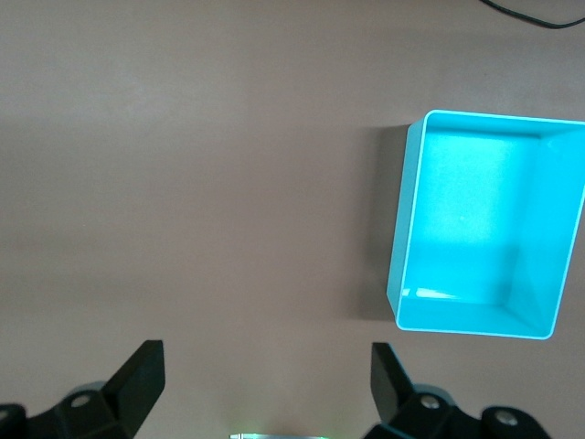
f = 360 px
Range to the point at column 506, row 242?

~606 mm.

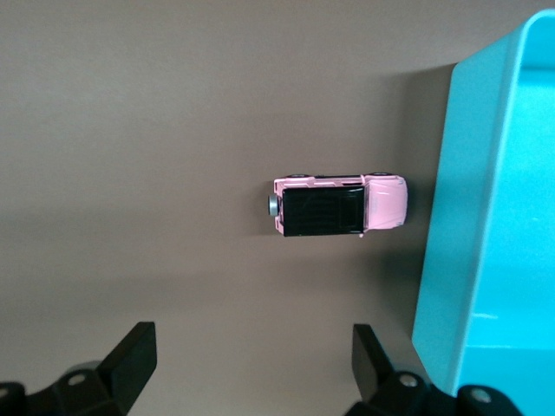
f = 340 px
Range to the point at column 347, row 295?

~361 mm.

